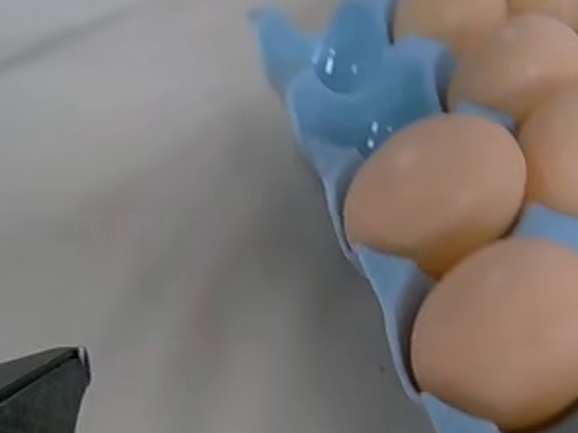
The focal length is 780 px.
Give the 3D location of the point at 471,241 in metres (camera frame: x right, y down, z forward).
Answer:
(0.045, 0.006, 0.192)

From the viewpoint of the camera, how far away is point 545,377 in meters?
0.160

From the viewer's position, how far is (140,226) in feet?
0.802

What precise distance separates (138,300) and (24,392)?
0.142 meters

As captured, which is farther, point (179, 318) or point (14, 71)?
point (14, 71)

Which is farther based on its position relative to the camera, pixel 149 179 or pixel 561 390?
pixel 149 179

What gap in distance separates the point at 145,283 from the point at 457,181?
0.307 feet

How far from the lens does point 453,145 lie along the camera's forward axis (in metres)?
0.198

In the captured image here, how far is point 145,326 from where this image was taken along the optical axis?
214 millimetres

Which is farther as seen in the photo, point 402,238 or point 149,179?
point 149,179

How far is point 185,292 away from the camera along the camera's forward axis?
0.223 meters

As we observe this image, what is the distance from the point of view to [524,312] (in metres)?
0.161

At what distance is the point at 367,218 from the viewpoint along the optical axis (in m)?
0.198

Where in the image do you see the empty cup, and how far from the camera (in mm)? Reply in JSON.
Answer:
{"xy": [363, 73], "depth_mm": 285}

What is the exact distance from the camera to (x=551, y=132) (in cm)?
20.8

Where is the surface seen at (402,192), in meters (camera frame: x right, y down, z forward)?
(0.029, -0.006, 0.196)

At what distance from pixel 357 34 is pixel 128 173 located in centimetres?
9.7
